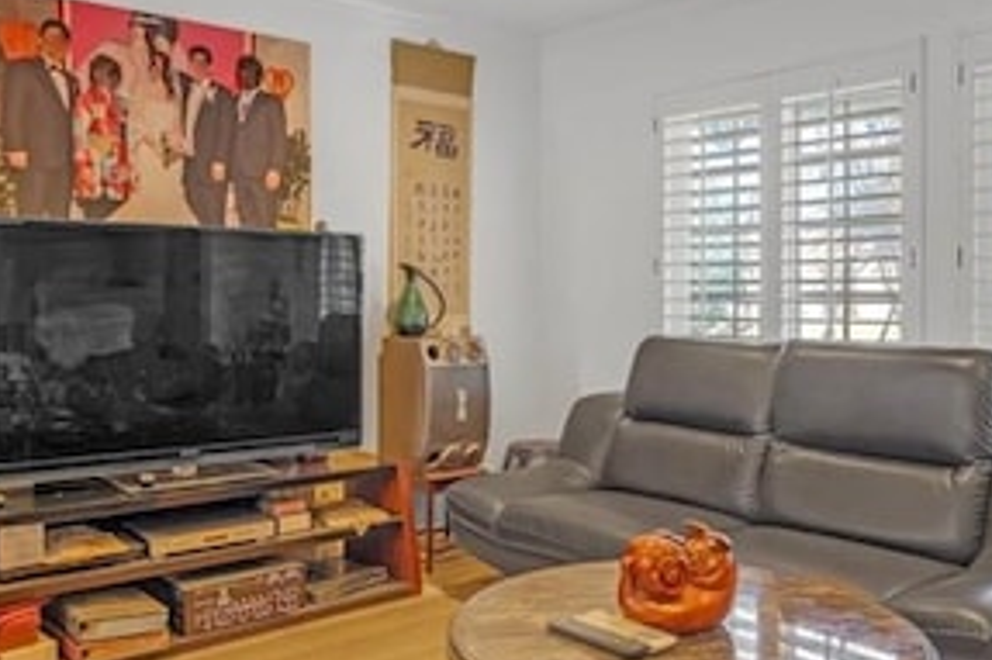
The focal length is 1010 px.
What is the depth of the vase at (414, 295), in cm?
434.4
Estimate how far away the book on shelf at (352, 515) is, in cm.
378.5
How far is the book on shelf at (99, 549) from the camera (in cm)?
323.0
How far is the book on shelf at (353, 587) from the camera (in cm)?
375.4
